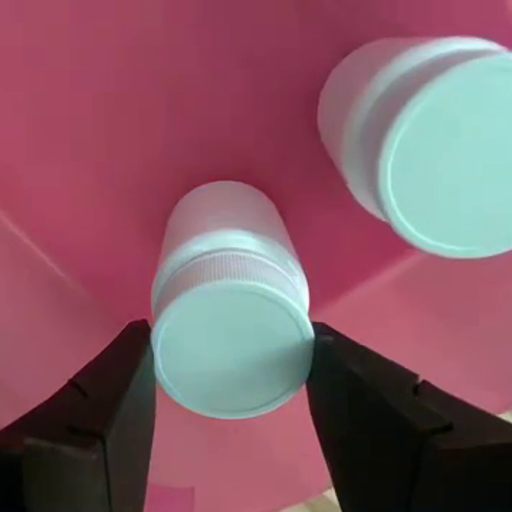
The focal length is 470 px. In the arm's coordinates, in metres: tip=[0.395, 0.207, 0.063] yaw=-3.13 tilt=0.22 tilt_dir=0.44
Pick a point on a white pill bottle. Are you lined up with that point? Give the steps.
White pill bottle: at (226, 281)
Where the gripper would land: (236, 336)
Offset right in the picture ≈ -0.002 m
Offset up in the picture ≈ 0.019 m
Picture right, in the arm's axes = (cos(yaw), sin(yaw)) = (cos(-3.13), sin(-3.13)) = (-1.000, -0.012)
Picture up, in the arm's axes = (-sin(yaw), cos(yaw)) = (0.012, -1.000)
Move = offset right * picture right + offset up * picture up = -0.002 * (-1.000, -0.012) + 0.019 * (0.012, -1.000) = (0.002, -0.019) m
Goal = tip + move = (0.395, 0.207) + (0.002, -0.019) = (0.397, 0.188) m
Distance to move = sqrt(0.002^2 + (-0.019)^2) = 0.019 m
Lined up (within 0.02 m)? 0.019 < 0.02, so yes
